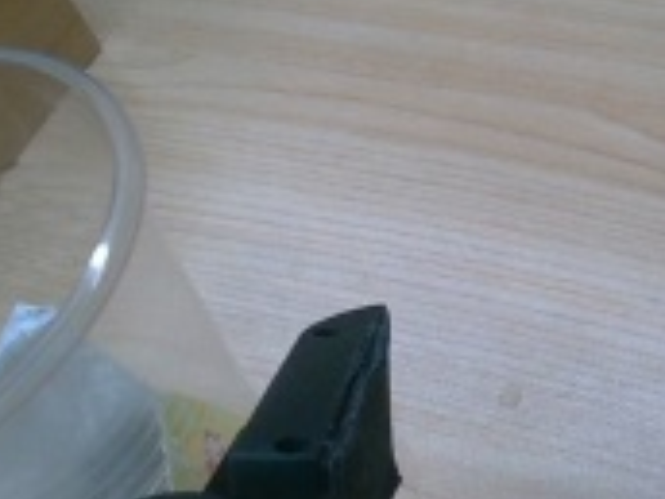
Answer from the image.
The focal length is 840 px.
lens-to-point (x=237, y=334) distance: 0.209 m
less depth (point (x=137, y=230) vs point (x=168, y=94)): point (x=137, y=230)
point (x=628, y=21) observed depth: 0.234 m
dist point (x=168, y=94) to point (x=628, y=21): 0.138 m
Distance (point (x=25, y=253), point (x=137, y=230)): 0.035 m
